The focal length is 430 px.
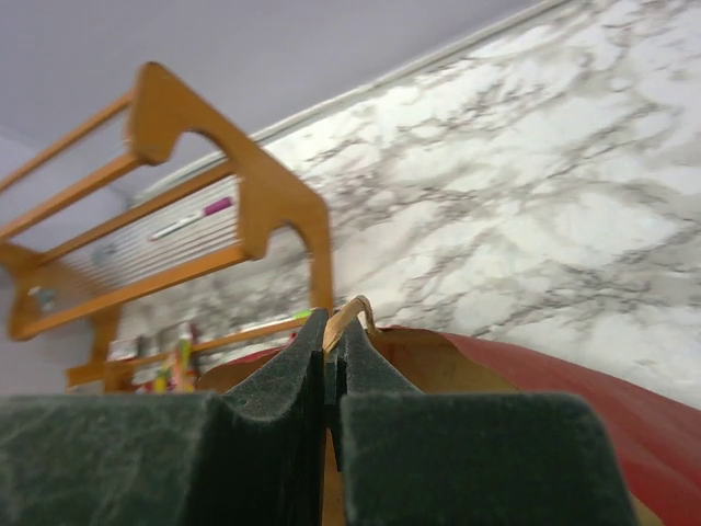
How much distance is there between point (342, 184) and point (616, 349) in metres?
0.41

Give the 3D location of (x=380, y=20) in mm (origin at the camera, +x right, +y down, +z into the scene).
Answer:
(39, -343, 600)

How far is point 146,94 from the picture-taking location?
1.240 feet

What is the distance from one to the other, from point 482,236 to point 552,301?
4.24 inches

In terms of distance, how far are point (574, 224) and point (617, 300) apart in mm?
90

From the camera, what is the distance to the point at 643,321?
388 mm

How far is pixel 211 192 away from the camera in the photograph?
0.52 m

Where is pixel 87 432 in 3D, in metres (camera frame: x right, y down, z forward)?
(-0.020, 0.013, 0.033)

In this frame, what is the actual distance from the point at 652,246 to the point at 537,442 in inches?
18.14

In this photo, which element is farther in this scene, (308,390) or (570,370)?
(570,370)

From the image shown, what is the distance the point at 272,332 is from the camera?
58.4cm

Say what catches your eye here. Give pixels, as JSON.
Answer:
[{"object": "twisted paper handle", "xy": [348, 312]}]

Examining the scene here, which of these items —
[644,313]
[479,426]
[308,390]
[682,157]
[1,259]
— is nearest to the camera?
[479,426]

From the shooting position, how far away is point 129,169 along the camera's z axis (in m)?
0.38

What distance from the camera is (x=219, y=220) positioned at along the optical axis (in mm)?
497

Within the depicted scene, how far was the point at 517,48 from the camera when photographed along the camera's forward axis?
0.56 meters

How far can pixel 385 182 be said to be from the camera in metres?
0.60

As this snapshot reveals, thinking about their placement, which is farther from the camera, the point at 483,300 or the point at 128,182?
the point at 128,182
